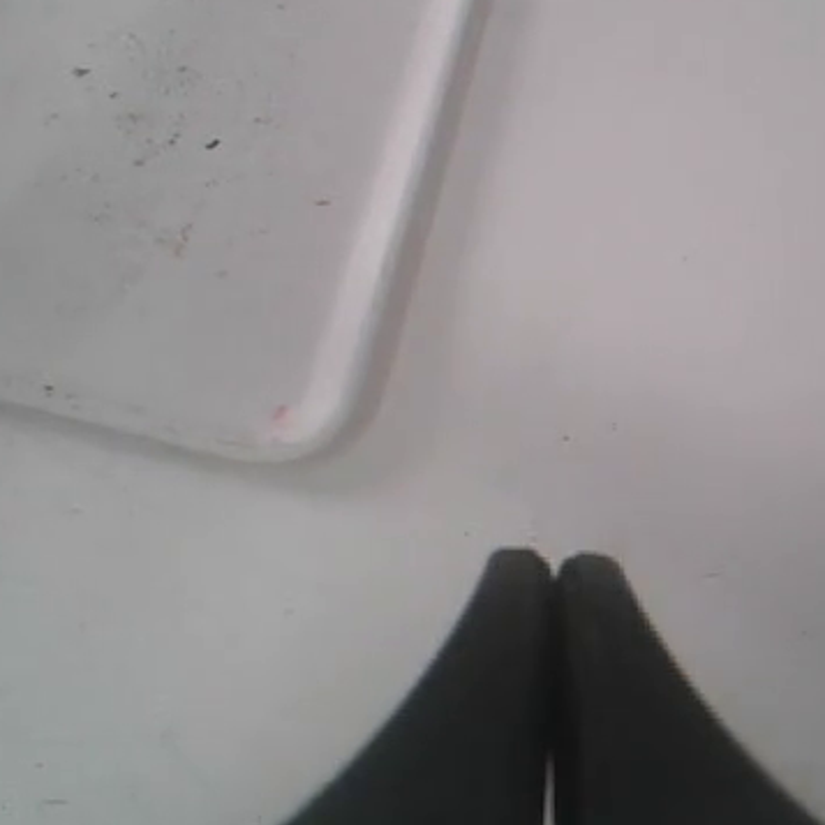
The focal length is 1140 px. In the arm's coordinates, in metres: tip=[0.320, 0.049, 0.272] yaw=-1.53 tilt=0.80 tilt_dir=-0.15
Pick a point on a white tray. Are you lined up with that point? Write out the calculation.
White tray: pixel (137, 229)
Spot straight below the gripper: (359, 784)
Gap right in the picture ≈ -0.096 m
Gap up in the picture ≈ 0.188 m
Picture right, in the arm's axes = (cos(yaw), sin(yaw)) = (cos(-1.53), sin(-1.53)) = (0.041, -0.999)
Picture up, in the arm's axes = (-sin(yaw), cos(yaw)) = (0.999, 0.041)
Move = gap right × picture right + gap up × picture up = -0.096 × (0.041, -0.999) + 0.188 × (0.999, 0.041) = (0.184, 0.104) m
Goal = tip + move = (0.320, 0.049) + (0.184, 0.104) = (0.504, 0.153) m
Length of the move = √(0.184² + 0.104²) = 0.211 m
Lined up (within 0.02 m)? 0.211 ≥ 0.02, so no
